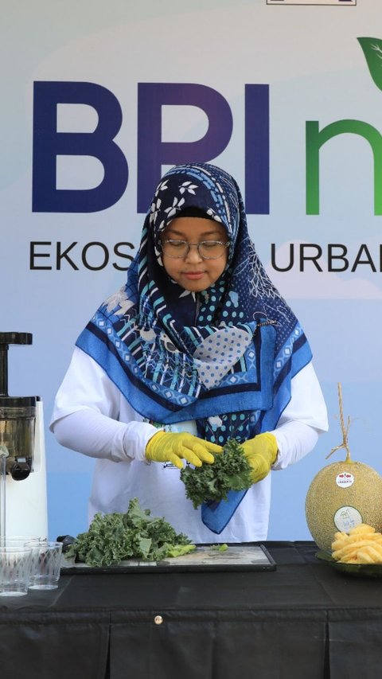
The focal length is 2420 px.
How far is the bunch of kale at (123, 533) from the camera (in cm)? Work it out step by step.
Opposite edges: (66, 556), (194, 544)
True size ≈ 19.3 cm
Size in pixels = √((194 − 66)² + (556 − 544)²) = 129 px
Distance = focal length × true size / size in pixels = 2420 × 19.3 / 129 = 362.1 cm
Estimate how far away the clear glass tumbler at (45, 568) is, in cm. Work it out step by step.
Opposite edges: (46, 540), (44, 590)
True size ≈ 7.2 cm
Size in pixels = √((46 − 44)² + (590 − 540)²) = 50 px
Distance = focal length × true size / size in pixels = 2420 × 7.2 / 50 = 348.5 cm
